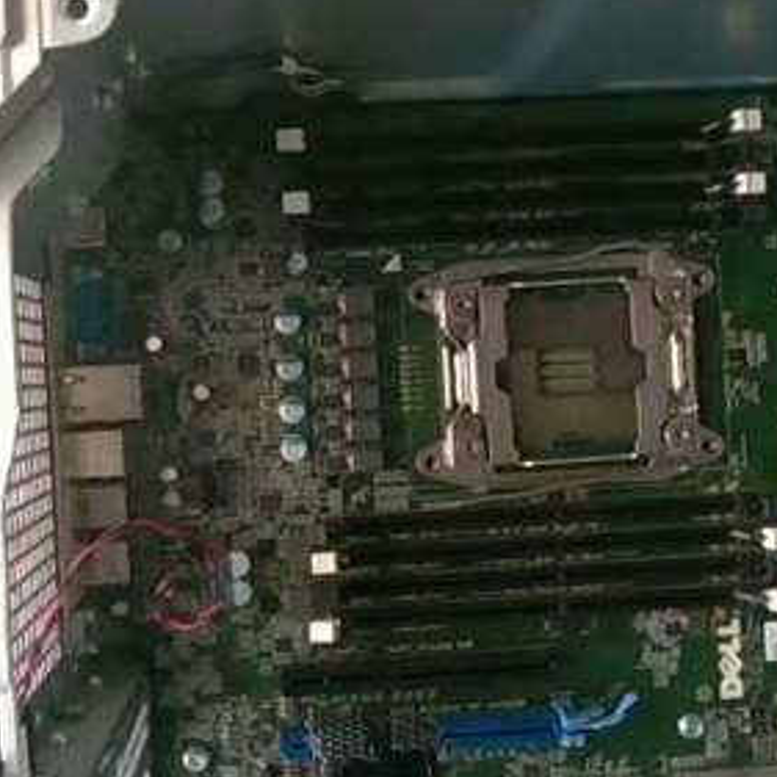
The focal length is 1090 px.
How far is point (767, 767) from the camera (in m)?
0.357
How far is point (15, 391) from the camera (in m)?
0.224
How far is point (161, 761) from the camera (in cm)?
35.7
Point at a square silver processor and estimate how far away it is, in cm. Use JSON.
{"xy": [565, 352], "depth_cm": 36.0}
